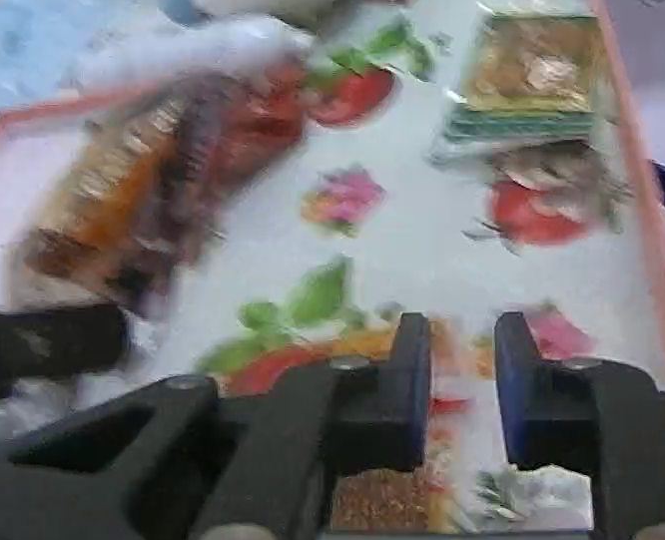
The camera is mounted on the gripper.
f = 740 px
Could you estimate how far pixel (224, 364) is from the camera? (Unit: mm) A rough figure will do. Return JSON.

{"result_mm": 419}

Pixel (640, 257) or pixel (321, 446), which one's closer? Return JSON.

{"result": "pixel (321, 446)"}

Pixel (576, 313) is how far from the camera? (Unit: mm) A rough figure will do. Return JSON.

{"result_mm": 352}

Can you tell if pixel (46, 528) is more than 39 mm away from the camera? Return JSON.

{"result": true}

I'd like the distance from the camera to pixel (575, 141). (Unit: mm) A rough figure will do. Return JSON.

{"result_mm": 429}

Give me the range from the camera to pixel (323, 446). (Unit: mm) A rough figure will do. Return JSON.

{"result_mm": 83}

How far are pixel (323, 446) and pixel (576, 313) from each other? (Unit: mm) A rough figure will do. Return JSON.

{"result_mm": 295}

